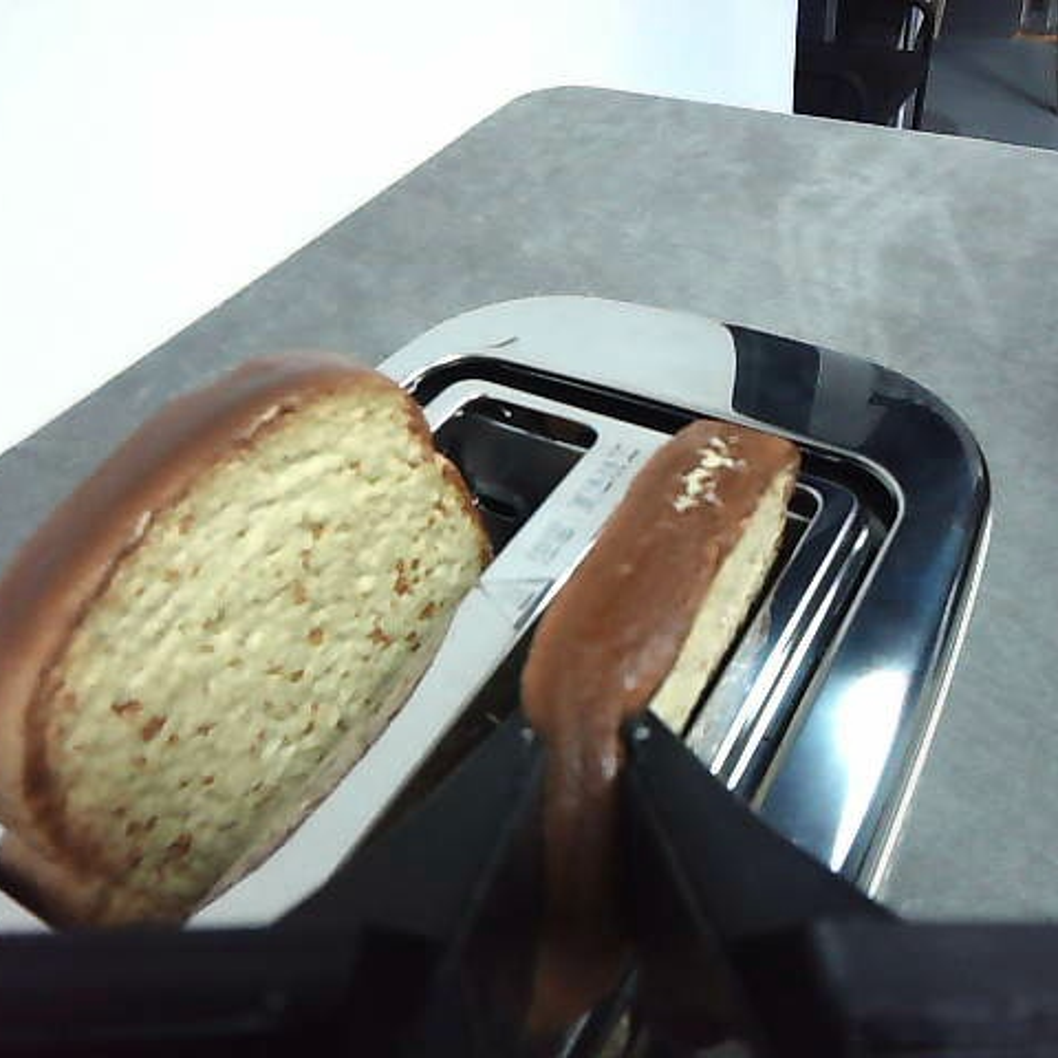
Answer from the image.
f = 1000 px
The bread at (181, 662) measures 6 cm across.
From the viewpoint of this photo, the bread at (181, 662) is 16 cm away.
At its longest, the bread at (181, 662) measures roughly 10 cm.
